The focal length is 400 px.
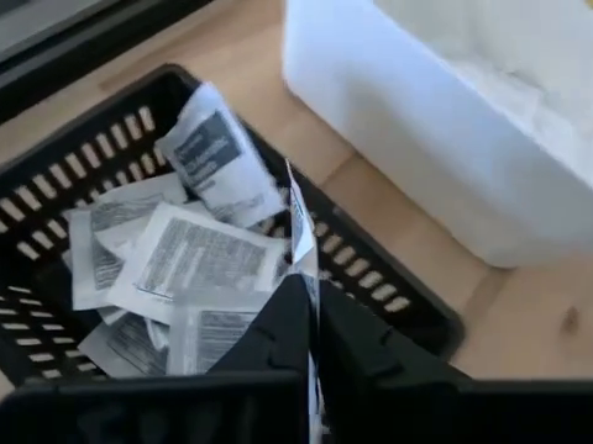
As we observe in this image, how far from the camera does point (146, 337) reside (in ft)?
0.508

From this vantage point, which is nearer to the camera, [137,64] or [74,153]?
[74,153]

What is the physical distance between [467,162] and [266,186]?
3.37 inches

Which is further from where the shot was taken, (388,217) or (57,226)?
(388,217)

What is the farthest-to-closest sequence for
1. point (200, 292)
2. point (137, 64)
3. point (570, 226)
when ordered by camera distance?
point (137, 64) → point (570, 226) → point (200, 292)

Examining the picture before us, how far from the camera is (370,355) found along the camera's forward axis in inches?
2.60

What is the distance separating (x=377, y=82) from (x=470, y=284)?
112mm

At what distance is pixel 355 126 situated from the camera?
0.210 m

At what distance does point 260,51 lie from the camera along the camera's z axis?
0.787 ft

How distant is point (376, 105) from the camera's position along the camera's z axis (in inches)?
7.39

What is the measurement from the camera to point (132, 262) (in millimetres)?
145

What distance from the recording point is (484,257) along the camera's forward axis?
8.21 inches

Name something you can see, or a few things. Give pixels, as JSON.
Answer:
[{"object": "thin printed packet", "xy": [298, 222]}]

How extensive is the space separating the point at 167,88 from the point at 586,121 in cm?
24.7

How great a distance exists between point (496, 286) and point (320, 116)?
0.130 metres

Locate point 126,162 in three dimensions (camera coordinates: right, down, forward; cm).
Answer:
(-7.4, -2.6, 17.0)

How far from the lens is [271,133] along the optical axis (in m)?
0.219

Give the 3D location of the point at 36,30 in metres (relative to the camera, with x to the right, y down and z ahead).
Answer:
(-0.133, -0.098, 0.197)
